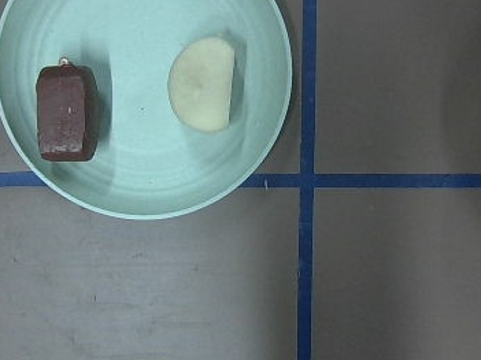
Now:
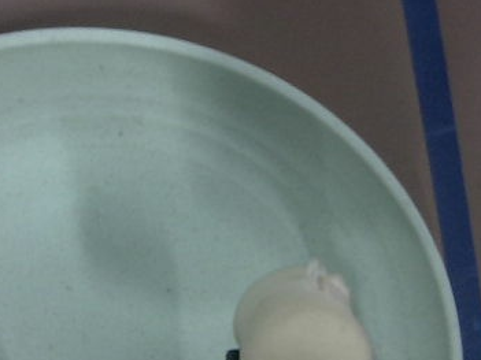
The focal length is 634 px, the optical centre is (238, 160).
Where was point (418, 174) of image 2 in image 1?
[297, 24]
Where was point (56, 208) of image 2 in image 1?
[145, 0]
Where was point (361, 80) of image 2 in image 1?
out of view
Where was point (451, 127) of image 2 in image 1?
[314, 7]
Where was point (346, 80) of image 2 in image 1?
out of view
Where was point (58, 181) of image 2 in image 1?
out of view
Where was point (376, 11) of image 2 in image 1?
out of view
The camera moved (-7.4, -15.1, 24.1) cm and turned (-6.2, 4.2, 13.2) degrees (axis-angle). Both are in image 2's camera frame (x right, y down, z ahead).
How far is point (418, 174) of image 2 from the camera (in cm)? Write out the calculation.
In image 1: (297, 24)
Lens distortion: small
Without the rotation = (297, 24) rotated by (6.2, -4.2, -13.2) degrees = (210, -54)
Parallax in y = -54 - 174 = -228 px
Pixels from centre = -54 - 160 = -214 px
Depth = (focal length × move down - pixels from centre × move ahead) / parallax = (634 × (-15.1) - (-214) × 24.1) / (-228) = (-9573.4 - (-5157.4)) / (-228) = -4416 / (-228) = 19.4 cm
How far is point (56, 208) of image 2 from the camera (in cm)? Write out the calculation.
In image 1: (145, 0)
Lens distortion: small
Without the rotation = (145, 0) rotated by (6.2, -4.2, -13.2) degrees = (49, -45)
Parallax in y = -45 - 208 = -253 px
Pixels from centre = -45 - 160 = -205 px
Depth = (focal length × move down - pixels from centre × move ahead) / parallax = (634 × (-15.1) - (-205) × 24.1) / (-253) = (-9573.4 - (-4940.5)) / (-253) = -4632.9 / (-253) = 18.3 cm
